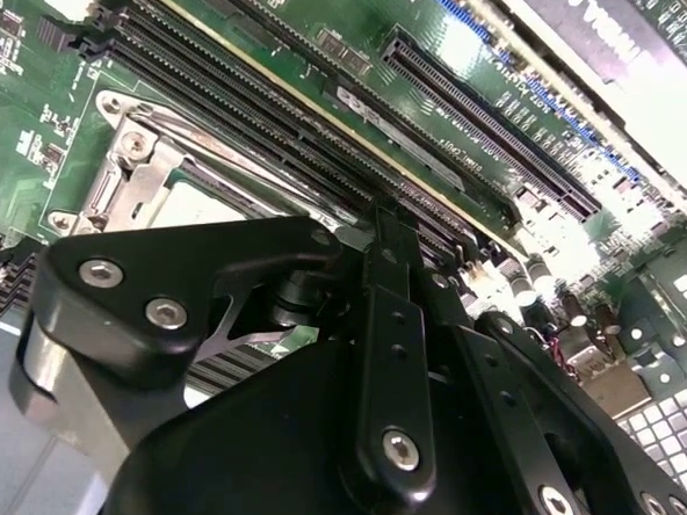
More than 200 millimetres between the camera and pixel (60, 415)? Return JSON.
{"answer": false}
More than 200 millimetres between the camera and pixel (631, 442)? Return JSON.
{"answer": false}
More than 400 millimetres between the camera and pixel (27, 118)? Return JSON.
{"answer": false}
